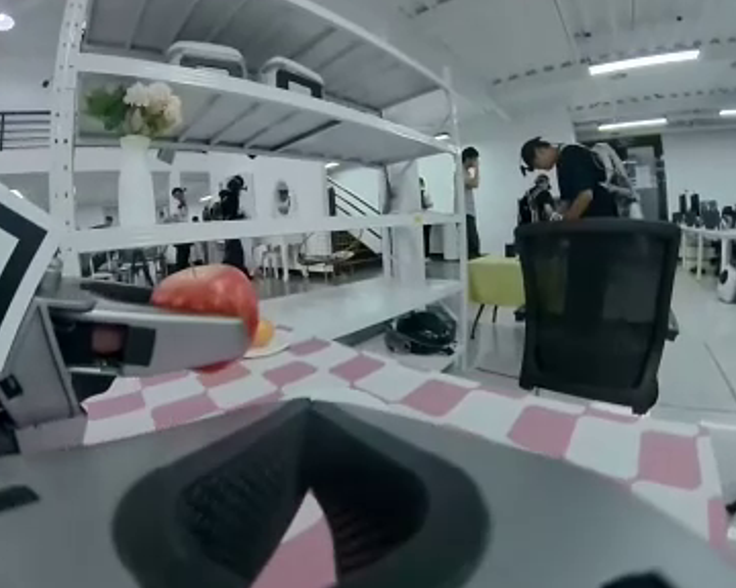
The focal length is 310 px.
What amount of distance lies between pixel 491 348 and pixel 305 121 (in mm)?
2205

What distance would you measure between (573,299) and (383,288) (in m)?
1.059

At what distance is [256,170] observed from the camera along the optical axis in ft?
13.975

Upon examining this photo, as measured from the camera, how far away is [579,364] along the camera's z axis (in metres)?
0.963

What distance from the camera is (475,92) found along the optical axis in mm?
3446

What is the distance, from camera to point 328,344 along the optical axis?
2.015 ft

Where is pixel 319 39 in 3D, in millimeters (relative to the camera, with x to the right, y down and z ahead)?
(-182, -1112, 1073)

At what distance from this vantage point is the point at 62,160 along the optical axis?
1.376 feet

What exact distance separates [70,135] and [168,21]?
75.7 cm

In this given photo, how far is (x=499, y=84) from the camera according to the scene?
367.1cm

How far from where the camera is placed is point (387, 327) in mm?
1932

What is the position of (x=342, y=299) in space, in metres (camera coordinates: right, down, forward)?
(-0.128, 0.027, 1.560)

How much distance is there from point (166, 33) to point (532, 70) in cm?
433.5

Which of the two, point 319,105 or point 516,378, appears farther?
point 516,378

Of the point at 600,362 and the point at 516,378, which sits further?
the point at 516,378

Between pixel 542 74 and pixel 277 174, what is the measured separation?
396.1 centimetres

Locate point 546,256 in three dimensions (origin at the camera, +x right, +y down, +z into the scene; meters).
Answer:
(0.558, -0.105, 0.905)

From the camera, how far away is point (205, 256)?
15.890 feet

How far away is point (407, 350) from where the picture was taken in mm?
1851

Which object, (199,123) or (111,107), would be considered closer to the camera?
(111,107)

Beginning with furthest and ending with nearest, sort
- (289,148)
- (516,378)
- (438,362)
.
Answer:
(516,378)
(438,362)
(289,148)

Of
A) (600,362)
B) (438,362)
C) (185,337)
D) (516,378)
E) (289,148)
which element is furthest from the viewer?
(516,378)

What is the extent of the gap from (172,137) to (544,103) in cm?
545.7
